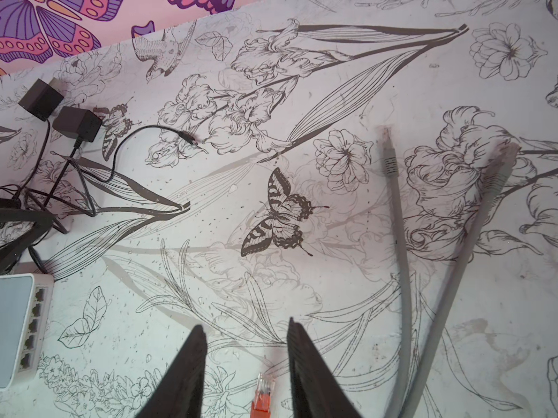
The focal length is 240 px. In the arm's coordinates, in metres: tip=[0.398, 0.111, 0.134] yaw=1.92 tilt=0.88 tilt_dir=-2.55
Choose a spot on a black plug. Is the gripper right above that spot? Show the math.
Black plug: pixel (41, 99)
Where the gripper would land: (281, 318)
Offset right in the image ≈ -0.336 m
Offset up in the image ≈ 0.278 m
Image right, in the arm's axes = (cos(yaw), sin(yaw)) = (cos(1.92), sin(1.92)) = (-0.342, 0.940)
Image up, in the arm's axes = (-sin(yaw), cos(yaw)) = (-0.940, -0.342)
Move = offset right * image right + offset up * image up = -0.336 * (-0.342, 0.940) + 0.278 * (-0.940, -0.342) = (-0.146, -0.411) m
New position = tip + move = (0.398, 0.111) + (-0.146, -0.411) = (0.252, -0.300) m
Distance to move = sqrt((-0.146)^2 + (-0.411)^2) = 0.436 m
Lined up (within 0.02 m)? 0.436 >= 0.02, so no
